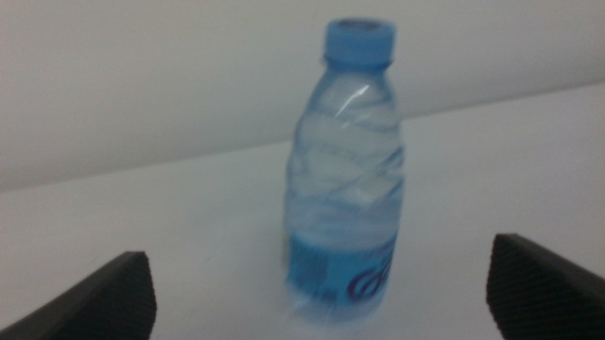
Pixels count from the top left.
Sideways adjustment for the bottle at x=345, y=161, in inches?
Approximately 0.6in right.

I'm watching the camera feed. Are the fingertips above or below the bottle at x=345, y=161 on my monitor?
In the shot, the fingertips are below the bottle at x=345, y=161.

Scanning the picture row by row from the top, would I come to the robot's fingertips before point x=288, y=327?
Yes.

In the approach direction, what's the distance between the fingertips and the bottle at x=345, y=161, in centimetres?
That'd be 9.4cm.

